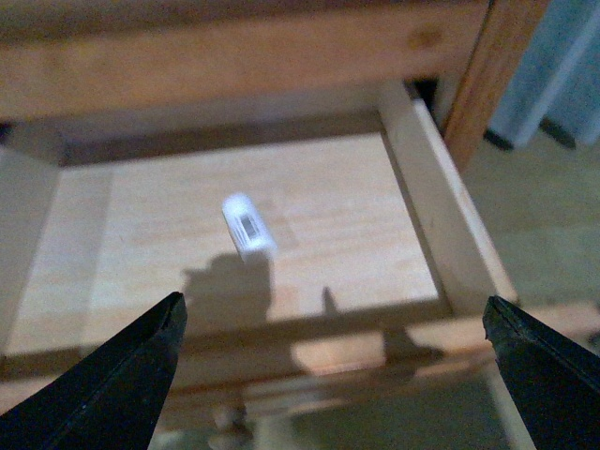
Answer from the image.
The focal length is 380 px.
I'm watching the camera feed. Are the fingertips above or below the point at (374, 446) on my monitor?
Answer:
The fingertips appear above the point at (374, 446) in the image.
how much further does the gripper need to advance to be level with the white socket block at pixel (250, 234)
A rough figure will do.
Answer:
Looks like 0.18 m.
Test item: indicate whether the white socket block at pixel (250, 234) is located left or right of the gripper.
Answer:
Left, as far as I can tell.
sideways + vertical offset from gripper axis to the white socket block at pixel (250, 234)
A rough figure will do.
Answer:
Move 0.05 m to the left and 0.08 m down.
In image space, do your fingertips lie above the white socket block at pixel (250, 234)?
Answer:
No.
